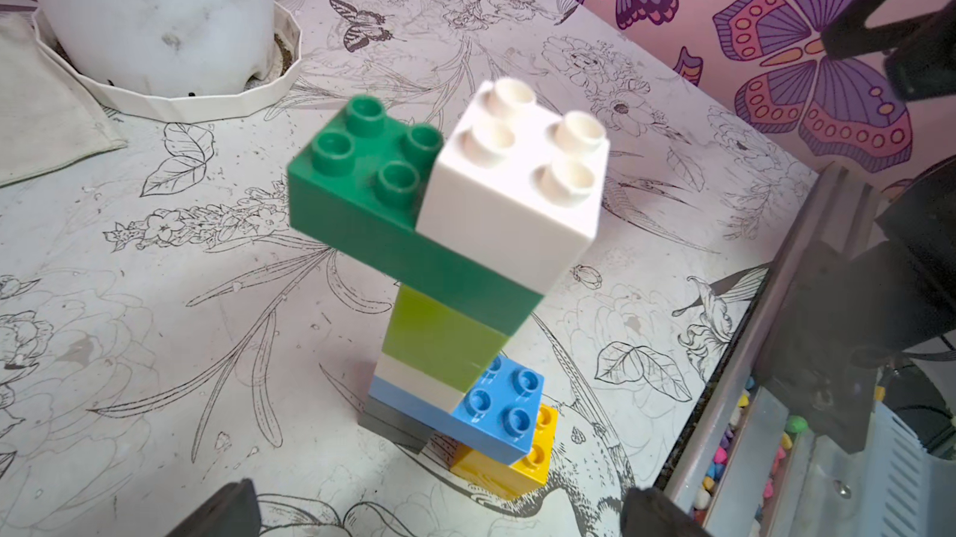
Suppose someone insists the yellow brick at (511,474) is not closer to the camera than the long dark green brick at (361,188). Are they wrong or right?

right

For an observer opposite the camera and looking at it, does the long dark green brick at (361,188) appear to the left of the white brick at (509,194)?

no

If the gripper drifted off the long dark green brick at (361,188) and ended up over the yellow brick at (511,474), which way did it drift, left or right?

right

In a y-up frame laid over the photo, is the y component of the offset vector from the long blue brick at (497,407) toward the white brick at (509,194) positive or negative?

positive

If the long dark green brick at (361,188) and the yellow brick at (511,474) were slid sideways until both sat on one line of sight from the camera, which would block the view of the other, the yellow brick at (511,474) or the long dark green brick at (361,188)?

the long dark green brick

